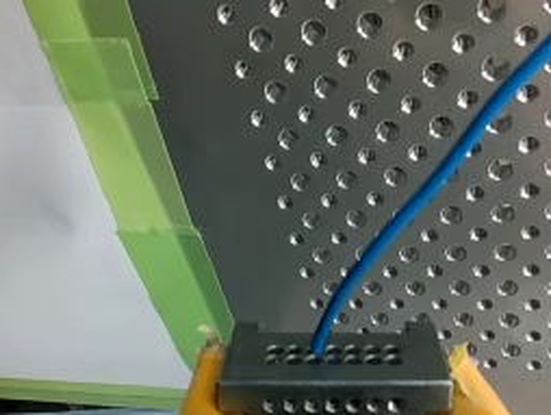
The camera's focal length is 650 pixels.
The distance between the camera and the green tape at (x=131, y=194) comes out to 12.0 inches.
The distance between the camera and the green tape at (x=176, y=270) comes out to 13.2 inches.
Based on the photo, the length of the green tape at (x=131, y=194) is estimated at 2.5 inches.
